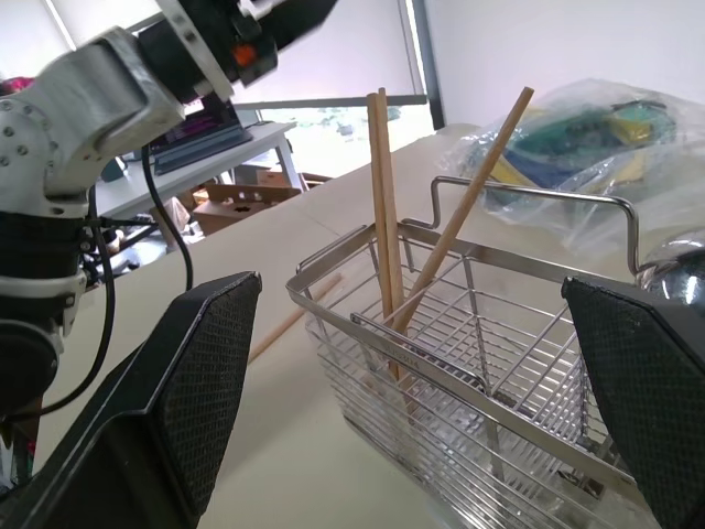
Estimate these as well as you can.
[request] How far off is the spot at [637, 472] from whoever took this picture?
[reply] Maybe 7.3 centimeters.
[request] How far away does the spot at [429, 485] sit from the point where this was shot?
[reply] The camera is 26.8 centimeters from the spot at [429, 485].
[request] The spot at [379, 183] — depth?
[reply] Its depth is about 27.9 centimeters.
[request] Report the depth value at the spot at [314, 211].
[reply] The camera is 71.1 centimeters from the spot at [314, 211].
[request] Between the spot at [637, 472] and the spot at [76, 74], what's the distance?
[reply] Estimated: 27.3 centimeters.
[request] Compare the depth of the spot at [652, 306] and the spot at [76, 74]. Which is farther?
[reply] The spot at [76, 74], by depth.
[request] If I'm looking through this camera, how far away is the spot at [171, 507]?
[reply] The camera is 6.3 centimeters from the spot at [171, 507].
